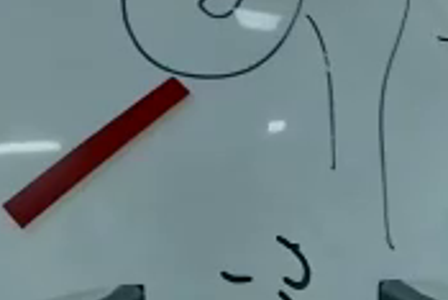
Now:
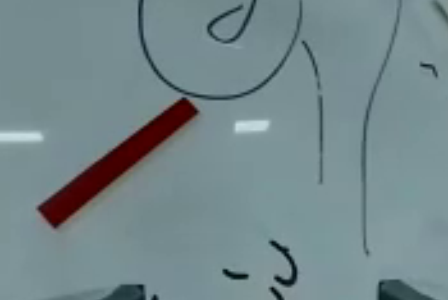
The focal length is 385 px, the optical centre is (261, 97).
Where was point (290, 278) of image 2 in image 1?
[302, 280]
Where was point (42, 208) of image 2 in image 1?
[9, 206]
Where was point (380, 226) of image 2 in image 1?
[402, 216]
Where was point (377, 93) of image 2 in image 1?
[393, 68]
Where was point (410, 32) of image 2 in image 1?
[425, 4]
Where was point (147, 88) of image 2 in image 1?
[130, 69]
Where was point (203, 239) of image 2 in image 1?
[197, 234]
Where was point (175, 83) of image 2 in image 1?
[162, 62]
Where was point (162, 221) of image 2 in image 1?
[147, 218]
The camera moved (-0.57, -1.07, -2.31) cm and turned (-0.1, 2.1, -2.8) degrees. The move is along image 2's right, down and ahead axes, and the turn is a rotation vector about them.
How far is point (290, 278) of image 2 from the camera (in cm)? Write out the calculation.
Match in image 1: (302, 280)
Lens distortion: too large to triangulate
Estimated depth ≈ 15.4 cm
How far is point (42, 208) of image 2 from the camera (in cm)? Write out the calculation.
Match in image 1: (9, 206)
Lens distortion: too large to triangulate
Estimated depth ≈ 12.9 cm
